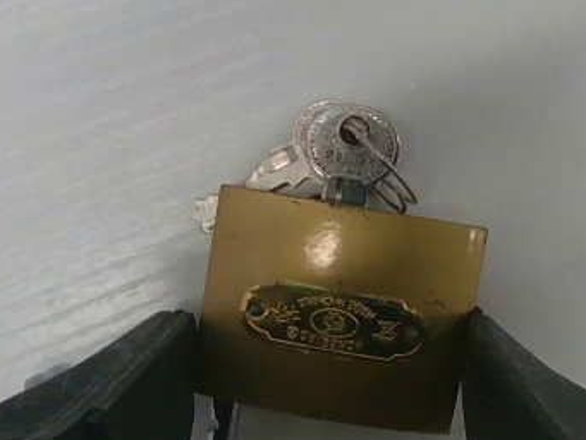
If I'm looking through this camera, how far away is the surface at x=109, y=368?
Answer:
about 0.108 metres
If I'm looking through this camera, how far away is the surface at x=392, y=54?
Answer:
about 0.154 metres
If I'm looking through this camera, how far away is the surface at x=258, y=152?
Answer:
about 0.155 metres
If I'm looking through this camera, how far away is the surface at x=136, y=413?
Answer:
about 0.109 metres
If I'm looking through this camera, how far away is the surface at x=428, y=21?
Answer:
about 0.154 metres
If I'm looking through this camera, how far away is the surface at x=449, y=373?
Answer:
about 0.136 metres
